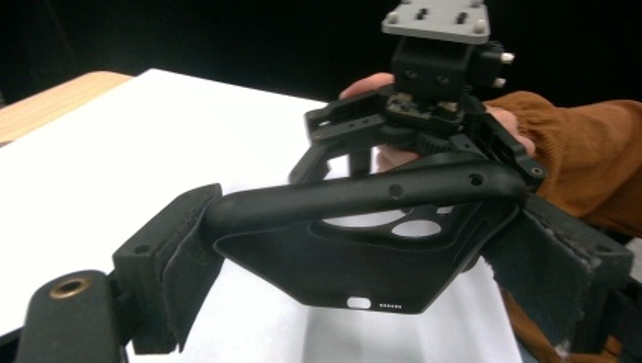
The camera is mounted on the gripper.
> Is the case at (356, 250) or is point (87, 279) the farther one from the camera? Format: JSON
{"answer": "case at (356, 250)"}
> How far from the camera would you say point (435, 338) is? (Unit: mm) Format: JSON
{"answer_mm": 236}
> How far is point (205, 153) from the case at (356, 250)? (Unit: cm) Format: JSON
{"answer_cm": 31.6}
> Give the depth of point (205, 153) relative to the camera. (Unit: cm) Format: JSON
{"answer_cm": 37.5}
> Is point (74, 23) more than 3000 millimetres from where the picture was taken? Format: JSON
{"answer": false}
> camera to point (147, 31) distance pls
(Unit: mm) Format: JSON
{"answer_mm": 1078}
